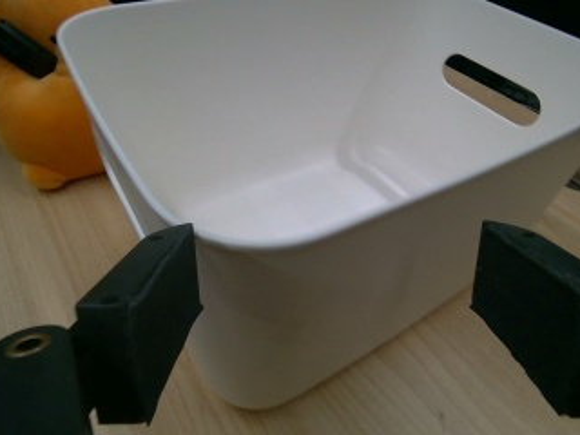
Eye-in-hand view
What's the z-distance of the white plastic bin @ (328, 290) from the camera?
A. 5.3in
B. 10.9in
A
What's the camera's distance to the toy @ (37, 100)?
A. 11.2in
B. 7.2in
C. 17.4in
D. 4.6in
A
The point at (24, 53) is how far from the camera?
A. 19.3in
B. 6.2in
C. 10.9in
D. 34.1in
C
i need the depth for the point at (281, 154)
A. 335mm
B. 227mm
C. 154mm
A
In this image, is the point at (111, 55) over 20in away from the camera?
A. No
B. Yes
A
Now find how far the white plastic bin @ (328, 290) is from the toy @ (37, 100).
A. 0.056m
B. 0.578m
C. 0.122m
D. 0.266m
D
